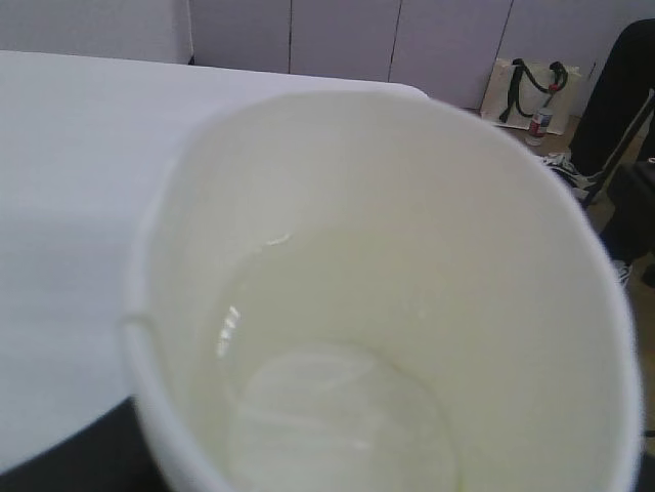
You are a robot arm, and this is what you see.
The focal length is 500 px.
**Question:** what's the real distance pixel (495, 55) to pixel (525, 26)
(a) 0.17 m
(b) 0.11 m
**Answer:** a

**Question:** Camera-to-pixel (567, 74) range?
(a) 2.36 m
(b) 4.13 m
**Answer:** a

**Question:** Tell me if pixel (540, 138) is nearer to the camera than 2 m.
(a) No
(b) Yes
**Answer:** a

